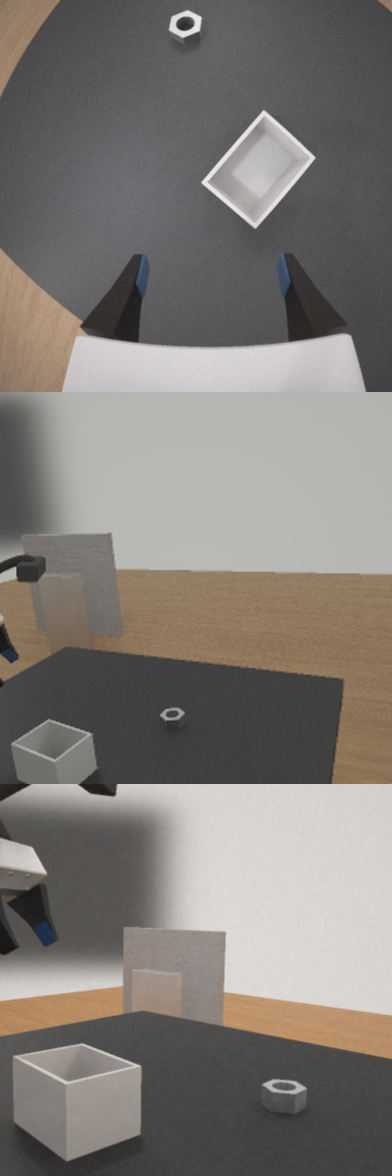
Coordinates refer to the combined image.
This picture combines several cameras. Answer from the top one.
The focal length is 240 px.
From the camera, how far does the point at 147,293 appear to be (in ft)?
1.056

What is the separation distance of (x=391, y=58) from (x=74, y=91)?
0.478 metres

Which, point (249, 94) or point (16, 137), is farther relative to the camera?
point (16, 137)

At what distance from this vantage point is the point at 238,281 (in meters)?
0.307

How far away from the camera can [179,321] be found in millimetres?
323

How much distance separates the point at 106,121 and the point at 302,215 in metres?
0.281

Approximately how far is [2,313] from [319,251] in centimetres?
204.7

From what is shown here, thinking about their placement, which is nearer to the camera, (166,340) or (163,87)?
(163,87)

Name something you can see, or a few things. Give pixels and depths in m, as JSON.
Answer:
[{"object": "bin", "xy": [258, 169], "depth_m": 0.285}, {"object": "nut", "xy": [183, 21], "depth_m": 0.264}]

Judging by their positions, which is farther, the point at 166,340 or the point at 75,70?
the point at 166,340

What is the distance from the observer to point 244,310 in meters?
0.312

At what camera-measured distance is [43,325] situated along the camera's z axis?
1217mm

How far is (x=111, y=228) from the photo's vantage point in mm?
315

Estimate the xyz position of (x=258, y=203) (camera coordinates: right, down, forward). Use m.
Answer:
(0.074, 0.008, 0.282)

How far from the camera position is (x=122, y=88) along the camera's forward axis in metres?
0.292

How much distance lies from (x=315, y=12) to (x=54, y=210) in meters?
0.479

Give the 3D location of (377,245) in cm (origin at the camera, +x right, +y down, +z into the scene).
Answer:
(26.3, 7.2, 28.3)

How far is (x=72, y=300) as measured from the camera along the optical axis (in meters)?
0.338
